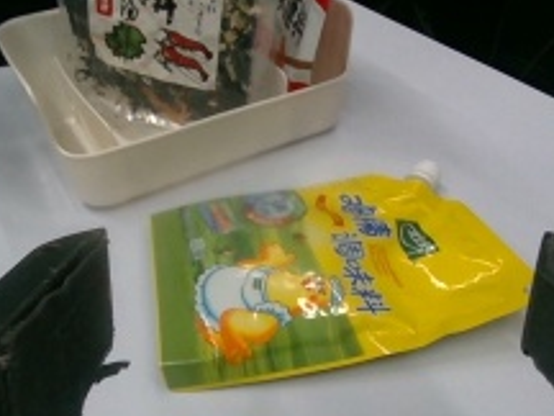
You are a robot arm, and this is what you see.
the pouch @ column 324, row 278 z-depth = 0.302 m
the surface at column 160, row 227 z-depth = 0.345 m
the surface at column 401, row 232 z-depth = 0.343 m
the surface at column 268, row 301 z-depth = 0.291 m
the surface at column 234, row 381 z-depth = 0.271 m
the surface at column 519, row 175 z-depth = 0.406 m
